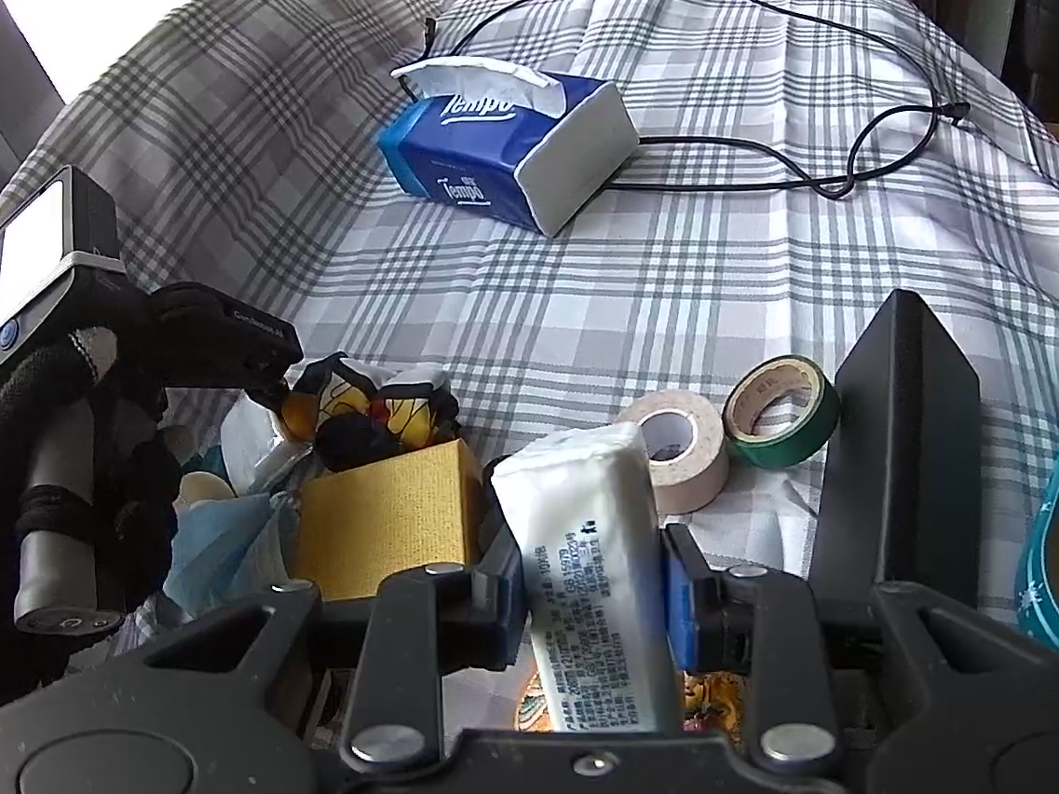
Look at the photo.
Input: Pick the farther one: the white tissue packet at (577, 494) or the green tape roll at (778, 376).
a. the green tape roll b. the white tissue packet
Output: a
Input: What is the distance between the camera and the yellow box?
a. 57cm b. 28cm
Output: b
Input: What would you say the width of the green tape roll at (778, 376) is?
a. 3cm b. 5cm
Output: b
